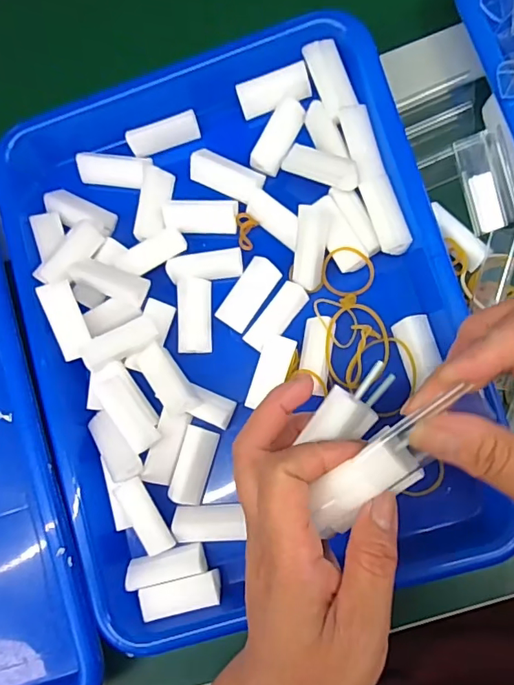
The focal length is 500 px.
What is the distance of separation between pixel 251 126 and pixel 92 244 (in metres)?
0.129

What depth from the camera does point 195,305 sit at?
31.8 cm

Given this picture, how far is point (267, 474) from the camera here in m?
0.194

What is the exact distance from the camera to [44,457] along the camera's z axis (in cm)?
29.7

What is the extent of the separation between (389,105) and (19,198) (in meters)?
0.239

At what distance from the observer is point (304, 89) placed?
327 millimetres

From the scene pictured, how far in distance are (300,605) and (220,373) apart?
16.2 centimetres

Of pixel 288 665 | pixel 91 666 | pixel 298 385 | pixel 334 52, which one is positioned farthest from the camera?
pixel 334 52

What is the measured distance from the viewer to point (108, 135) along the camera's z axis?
36.0cm

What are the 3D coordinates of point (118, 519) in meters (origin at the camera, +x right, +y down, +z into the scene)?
(-0.081, 0.104, 0.290)

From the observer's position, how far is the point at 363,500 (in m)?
0.201

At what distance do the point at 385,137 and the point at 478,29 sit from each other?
0.263 feet

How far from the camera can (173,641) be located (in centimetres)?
27.5

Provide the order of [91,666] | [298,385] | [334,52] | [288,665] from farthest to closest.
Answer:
[334,52]
[91,666]
[298,385]
[288,665]

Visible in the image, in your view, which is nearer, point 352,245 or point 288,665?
point 288,665

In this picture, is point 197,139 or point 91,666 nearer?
point 91,666

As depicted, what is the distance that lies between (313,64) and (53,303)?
0.210 metres

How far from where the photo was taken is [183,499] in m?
0.292

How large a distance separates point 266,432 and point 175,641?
5.93 inches

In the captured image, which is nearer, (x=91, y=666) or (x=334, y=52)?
(x=91, y=666)

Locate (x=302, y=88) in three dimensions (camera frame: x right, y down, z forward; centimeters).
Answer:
(2.9, -15.8, 32.7)

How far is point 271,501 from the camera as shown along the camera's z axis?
0.190 m

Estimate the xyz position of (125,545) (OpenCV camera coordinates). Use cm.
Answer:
(-8.0, 12.4, 29.9)
